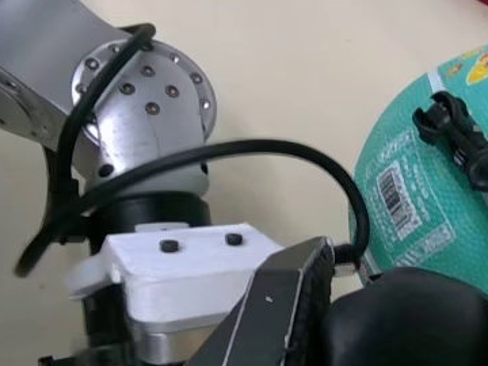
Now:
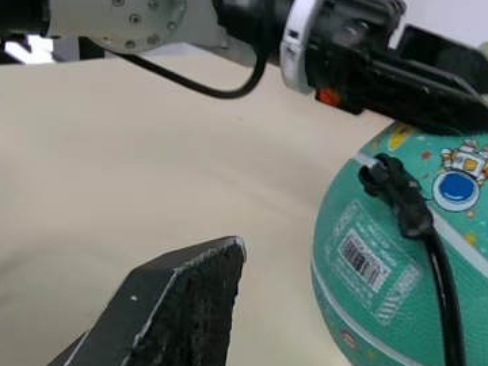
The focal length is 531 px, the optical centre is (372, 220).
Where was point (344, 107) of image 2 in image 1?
moved
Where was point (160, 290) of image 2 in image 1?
on the gripper
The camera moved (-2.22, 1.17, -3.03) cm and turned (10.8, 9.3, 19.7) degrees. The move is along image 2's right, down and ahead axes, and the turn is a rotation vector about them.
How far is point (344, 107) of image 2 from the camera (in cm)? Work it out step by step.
In image 1: it moved, so can't triangulate
Depth by eye ≈ 26.7 cm
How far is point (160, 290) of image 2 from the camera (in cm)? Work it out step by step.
In image 1: it moves with the camera, so can't triangulate
Depth by eye ≈ 6.8 cm
